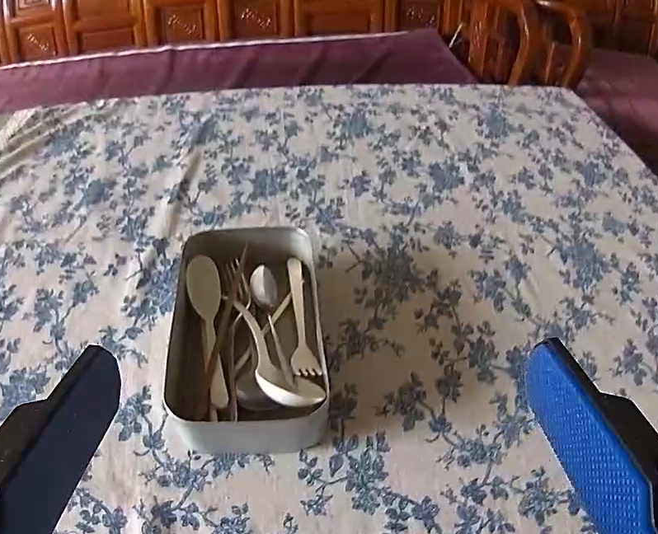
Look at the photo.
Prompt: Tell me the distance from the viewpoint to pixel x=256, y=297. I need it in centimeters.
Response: 47.5 cm

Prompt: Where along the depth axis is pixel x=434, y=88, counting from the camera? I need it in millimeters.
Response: 847 mm

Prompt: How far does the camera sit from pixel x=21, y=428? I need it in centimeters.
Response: 8.1 cm

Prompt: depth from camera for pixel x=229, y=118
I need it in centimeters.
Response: 76.0 cm

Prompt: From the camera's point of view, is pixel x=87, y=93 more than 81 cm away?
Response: yes

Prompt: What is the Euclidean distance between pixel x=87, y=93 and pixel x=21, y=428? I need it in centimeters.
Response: 122.4 cm

